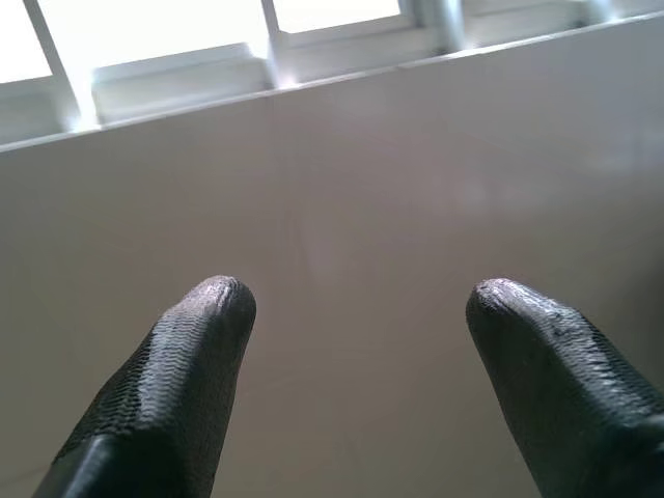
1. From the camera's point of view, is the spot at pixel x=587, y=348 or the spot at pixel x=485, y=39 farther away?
The spot at pixel x=485, y=39
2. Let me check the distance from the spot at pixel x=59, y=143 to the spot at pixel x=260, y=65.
17.9 centimetres
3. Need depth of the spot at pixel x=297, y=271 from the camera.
34.5 centimetres
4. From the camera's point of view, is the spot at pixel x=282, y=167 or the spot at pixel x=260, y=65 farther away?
The spot at pixel x=260, y=65
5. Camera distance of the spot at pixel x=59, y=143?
27.1 centimetres
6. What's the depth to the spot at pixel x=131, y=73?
34.6 centimetres
